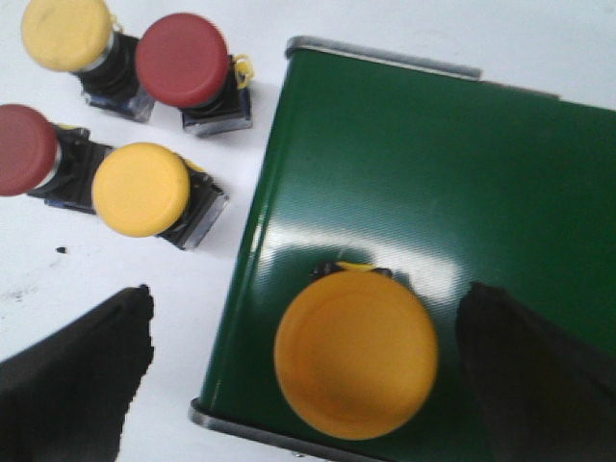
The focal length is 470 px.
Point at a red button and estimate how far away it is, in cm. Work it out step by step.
Location: (183, 55)
Opposite edges: (136, 60), (228, 60)
Span in the image = 228 - 136 = 92 px
Real span: about 3.8 cm
Distance = focal length * real span / span in the image = 470 * 3.8 / 92 = 19.4 cm
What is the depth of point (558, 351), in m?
0.077
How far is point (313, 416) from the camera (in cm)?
13.0
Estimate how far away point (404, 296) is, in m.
0.134
